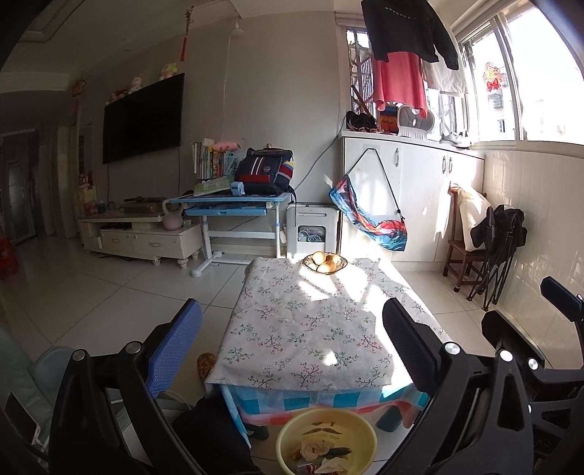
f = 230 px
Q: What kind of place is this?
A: A bright room in a home
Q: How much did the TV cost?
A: I can't tell the TV's price from a photo.
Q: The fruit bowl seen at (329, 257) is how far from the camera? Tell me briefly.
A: I'd estimate 0.78 metres.
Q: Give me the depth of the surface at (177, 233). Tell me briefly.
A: About 1.56 metres.
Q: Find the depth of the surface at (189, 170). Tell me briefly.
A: Somewhere near 1.78 metres.
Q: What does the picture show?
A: A tiled room with a cloth-covered table, a bin in front of it, hanging clothes, white cabinets and a wall-mounted TV, with black gripper parts at the edges.
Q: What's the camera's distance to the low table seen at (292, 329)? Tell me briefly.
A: Estimated at 0.47 metres.
